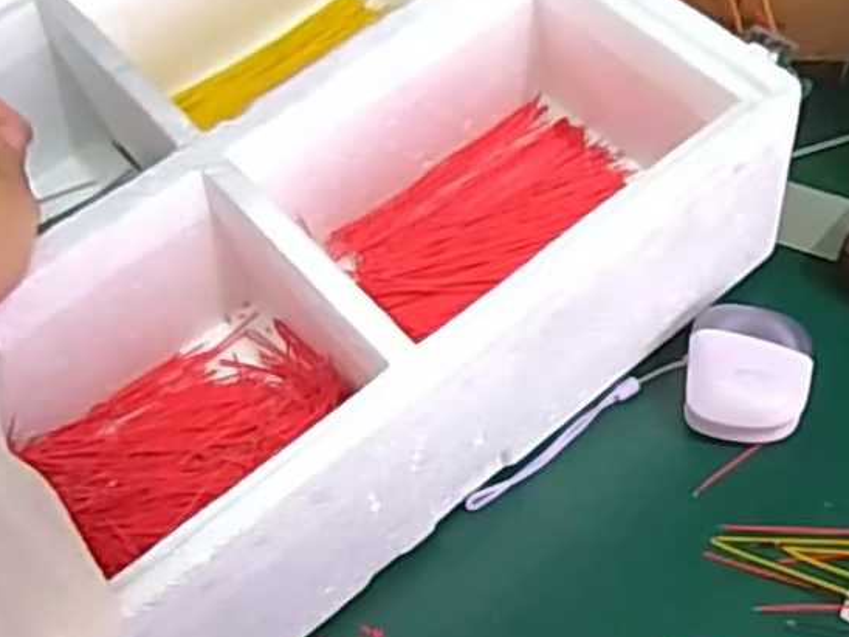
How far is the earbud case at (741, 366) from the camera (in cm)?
46.1
